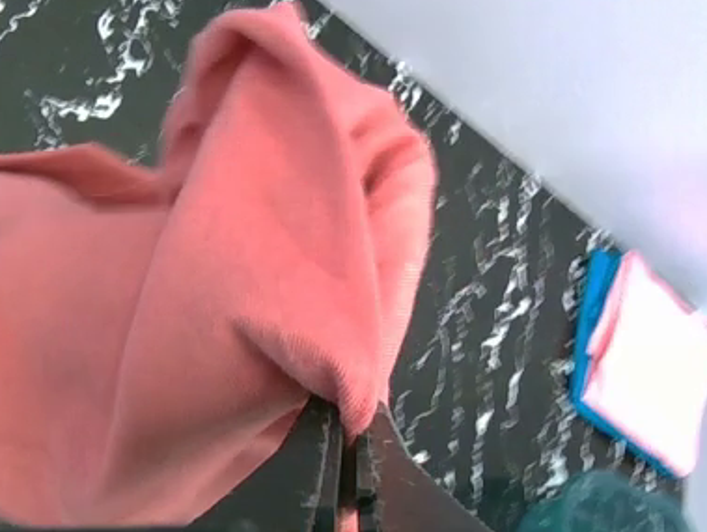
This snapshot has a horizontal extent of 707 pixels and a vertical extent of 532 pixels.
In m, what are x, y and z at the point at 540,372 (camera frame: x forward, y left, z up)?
(0.838, -0.217, -0.125)

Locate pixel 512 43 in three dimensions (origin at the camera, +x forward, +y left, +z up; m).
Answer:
(0.778, -0.166, 0.231)

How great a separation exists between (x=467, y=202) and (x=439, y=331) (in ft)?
0.559

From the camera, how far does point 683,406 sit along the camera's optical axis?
3.046 feet

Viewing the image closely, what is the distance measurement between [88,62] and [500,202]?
19.22 inches

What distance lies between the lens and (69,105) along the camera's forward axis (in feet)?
1.934

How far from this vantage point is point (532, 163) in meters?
0.922

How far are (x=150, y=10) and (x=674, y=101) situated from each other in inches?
21.22

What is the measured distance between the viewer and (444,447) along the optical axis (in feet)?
2.354

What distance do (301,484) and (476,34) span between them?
0.750 metres

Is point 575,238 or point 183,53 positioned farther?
point 575,238

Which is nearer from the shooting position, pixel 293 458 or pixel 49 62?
pixel 293 458

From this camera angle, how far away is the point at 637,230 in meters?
0.976

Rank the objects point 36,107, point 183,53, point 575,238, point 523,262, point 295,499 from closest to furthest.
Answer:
point 295,499 < point 36,107 < point 183,53 < point 523,262 < point 575,238

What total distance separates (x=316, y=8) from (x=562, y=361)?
49.1 centimetres

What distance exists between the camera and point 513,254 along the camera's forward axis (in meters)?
0.870

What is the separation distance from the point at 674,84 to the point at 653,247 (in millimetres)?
293

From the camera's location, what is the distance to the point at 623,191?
920mm

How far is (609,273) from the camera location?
938 millimetres

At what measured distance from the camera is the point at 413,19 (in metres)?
0.787

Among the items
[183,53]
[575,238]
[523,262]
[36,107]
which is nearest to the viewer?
[36,107]

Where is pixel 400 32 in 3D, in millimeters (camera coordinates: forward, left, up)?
(806, -51, 251)
